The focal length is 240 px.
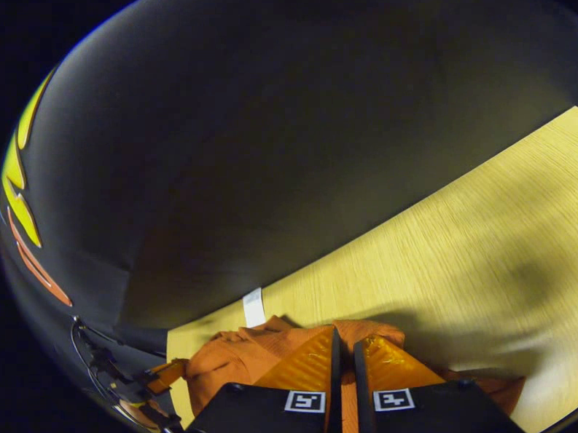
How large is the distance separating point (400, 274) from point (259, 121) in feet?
0.66

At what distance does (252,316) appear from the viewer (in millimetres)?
342

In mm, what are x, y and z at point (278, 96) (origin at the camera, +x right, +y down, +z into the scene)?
(-10, -78, 119)

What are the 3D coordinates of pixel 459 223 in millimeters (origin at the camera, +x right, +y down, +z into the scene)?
(166, 7, 185)

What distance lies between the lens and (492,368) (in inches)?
3.45

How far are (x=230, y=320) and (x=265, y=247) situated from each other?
0.781 ft

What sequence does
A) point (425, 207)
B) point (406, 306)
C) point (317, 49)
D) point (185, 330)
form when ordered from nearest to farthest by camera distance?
1. point (317, 49)
2. point (406, 306)
3. point (425, 207)
4. point (185, 330)

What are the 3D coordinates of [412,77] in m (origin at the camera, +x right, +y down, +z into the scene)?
(0.071, -0.103, 0.109)

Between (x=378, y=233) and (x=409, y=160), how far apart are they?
4.58 inches

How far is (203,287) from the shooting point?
0.31m

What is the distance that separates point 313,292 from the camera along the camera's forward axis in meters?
0.28

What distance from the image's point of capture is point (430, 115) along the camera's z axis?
0.437 ft

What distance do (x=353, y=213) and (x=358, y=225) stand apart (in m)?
0.03

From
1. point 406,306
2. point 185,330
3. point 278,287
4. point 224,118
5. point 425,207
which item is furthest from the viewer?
point 185,330

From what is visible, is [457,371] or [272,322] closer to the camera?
[457,371]

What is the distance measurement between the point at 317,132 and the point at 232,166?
63 mm

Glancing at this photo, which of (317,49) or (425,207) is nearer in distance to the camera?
(317,49)

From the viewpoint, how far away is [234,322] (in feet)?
1.22

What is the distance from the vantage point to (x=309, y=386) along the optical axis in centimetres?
7.1

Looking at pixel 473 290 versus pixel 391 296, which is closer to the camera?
pixel 473 290

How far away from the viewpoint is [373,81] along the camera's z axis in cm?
11.3

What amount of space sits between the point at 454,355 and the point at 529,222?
0.498 ft

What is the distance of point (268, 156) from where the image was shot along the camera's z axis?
15.6 cm
